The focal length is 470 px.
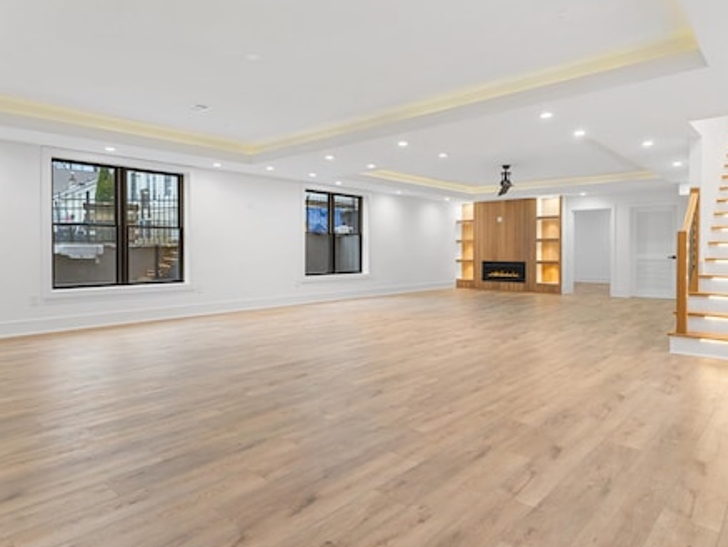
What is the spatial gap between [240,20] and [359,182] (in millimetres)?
6456

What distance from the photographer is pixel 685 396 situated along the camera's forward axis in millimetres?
3342

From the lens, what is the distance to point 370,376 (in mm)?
4115

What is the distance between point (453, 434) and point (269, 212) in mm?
7152

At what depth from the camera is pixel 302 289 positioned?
9847 mm

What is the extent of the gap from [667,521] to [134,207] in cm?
790

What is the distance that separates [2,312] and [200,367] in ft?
11.8

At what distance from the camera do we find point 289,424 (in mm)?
3017

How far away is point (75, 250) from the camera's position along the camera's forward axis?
7250 mm

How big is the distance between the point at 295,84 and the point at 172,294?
479 centimetres

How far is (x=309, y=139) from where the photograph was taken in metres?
6.48

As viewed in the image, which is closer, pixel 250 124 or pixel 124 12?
pixel 124 12

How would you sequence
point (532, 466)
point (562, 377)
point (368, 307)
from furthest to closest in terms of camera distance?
point (368, 307) > point (562, 377) > point (532, 466)

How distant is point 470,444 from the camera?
2.62 metres

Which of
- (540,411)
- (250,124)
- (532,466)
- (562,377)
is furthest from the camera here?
(250,124)

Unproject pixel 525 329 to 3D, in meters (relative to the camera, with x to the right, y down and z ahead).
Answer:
(2.23, 0.76, 6.27)

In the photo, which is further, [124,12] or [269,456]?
[124,12]

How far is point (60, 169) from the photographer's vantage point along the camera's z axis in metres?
7.02

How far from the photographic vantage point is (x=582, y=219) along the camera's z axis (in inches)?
532

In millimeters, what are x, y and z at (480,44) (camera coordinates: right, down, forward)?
(928, -1811, 3582)

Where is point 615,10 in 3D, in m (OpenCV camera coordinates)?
(1.71, -1.78, 3.00)

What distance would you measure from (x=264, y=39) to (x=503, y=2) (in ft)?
5.94
